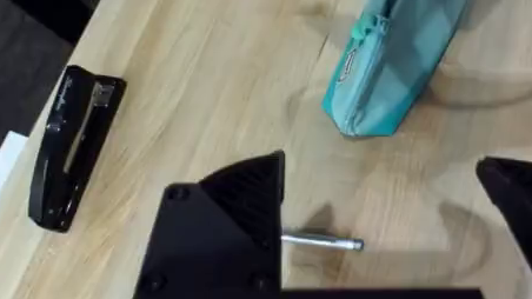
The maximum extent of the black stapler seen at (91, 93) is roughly 16.9 centimeters.
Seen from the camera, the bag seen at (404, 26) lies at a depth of 35.1 centimeters.
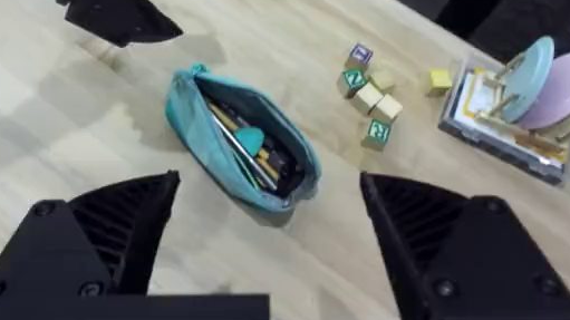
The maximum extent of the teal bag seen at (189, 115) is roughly 21.7 centimeters.
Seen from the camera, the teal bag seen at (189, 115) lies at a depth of 51.5 centimeters.
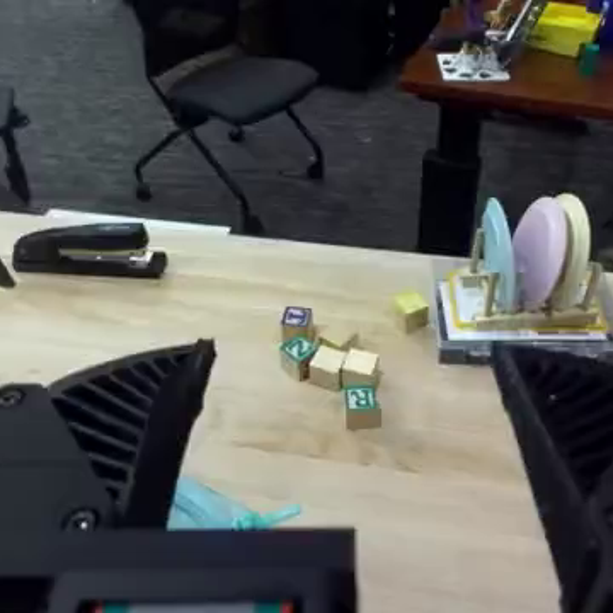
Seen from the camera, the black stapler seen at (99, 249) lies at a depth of 73.7 centimeters.
